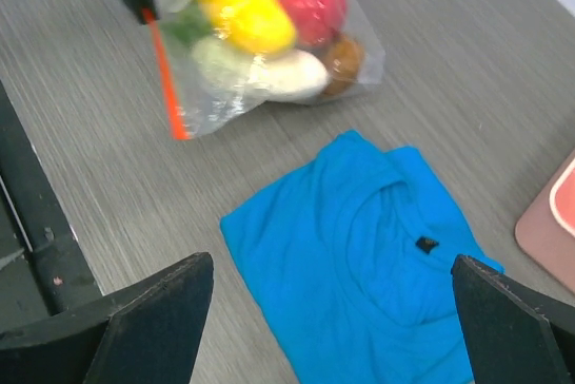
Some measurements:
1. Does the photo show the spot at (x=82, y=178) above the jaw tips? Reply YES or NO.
YES
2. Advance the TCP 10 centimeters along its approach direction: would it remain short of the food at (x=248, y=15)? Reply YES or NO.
YES
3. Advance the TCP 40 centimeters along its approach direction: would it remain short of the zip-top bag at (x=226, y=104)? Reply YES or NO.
NO
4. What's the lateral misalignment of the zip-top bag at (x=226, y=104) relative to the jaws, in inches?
Left by 3.6 inches
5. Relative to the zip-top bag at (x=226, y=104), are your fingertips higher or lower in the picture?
Lower
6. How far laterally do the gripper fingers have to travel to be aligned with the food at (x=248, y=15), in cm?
Left by 7.2 centimeters
